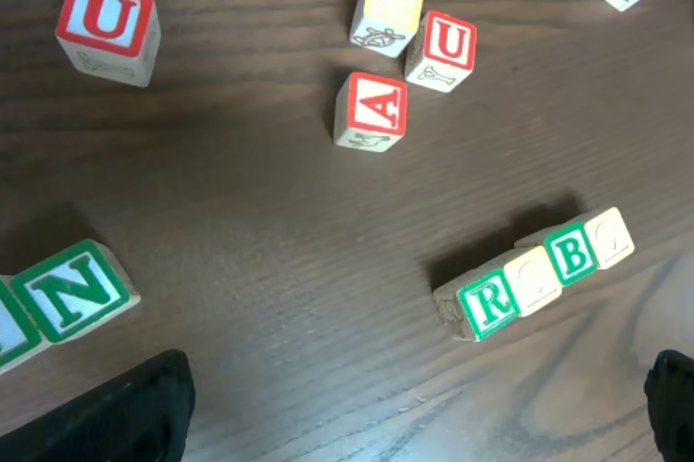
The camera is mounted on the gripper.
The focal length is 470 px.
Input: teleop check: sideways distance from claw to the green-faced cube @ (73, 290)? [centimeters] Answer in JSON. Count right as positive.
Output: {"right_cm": -12.7}
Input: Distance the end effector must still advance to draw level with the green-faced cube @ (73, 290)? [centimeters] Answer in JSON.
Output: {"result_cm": 7.2}
